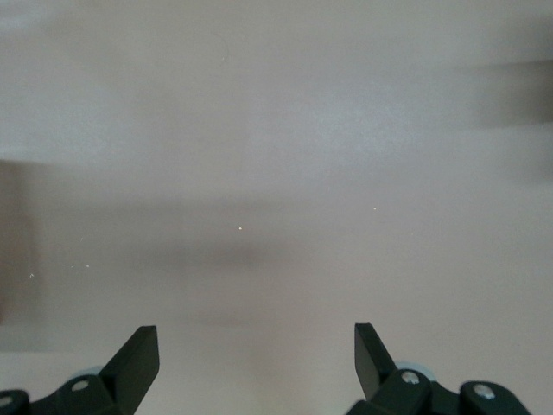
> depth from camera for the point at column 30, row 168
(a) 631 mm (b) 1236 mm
a
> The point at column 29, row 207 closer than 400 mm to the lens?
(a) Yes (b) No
b
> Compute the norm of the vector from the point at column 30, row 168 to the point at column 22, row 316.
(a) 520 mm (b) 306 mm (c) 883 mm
b
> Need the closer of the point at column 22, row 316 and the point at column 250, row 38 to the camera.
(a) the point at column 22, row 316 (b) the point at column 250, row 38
b
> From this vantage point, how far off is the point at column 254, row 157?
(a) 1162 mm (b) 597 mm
b
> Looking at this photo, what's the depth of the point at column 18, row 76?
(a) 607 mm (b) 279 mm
a
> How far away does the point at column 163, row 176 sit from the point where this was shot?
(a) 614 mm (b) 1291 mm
a
